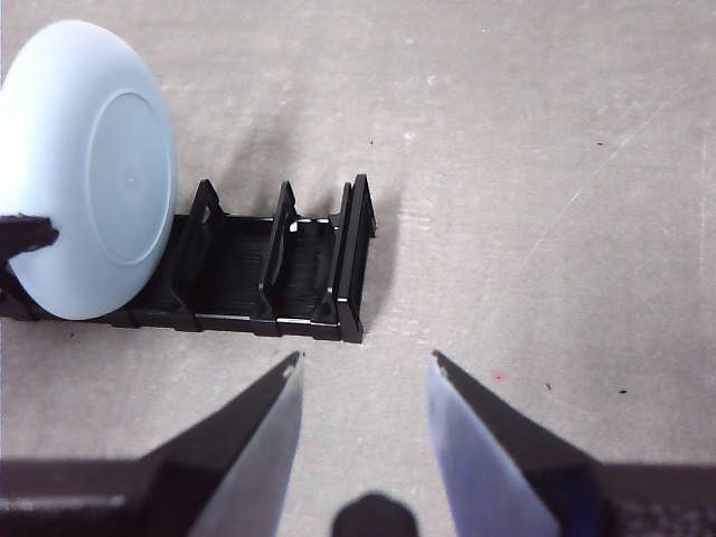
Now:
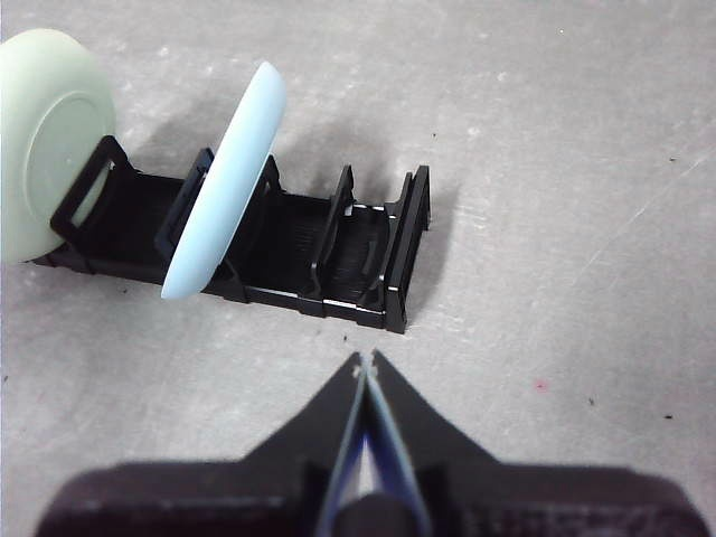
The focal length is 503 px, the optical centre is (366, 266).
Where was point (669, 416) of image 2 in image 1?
[624, 391]
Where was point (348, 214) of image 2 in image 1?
[293, 230]
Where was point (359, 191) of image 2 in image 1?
[303, 206]
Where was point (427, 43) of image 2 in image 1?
[356, 53]
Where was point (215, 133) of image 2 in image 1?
hidden
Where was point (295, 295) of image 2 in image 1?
[248, 318]
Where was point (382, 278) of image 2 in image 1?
[330, 290]
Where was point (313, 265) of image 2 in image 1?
[261, 285]
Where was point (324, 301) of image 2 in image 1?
[278, 320]
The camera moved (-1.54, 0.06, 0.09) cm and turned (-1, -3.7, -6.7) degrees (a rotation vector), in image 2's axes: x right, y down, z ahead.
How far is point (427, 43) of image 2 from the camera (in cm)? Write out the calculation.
In image 1: (356, 53)
Lens distortion: small
Corrected for the turn = (356, 53) rotated by (1, 3.7, 6.7) degrees = (414, 44)
Shift in x = 414 − 427 = -13 px
Pixels from centre = 414 − 366 = 48 px
Depth = (focal length × move right − pixels from centre × move ahead) / shift = (503 × (-1.54) − 48 × 0.09) / (-13) = (-774.62 − 4.32) / (-13) = -778.94 / (-13) = 59.9 cm
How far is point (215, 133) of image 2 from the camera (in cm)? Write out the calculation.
In image 1: hidden, so can't triangulate
Estimated depth ≈ 56.3 cm
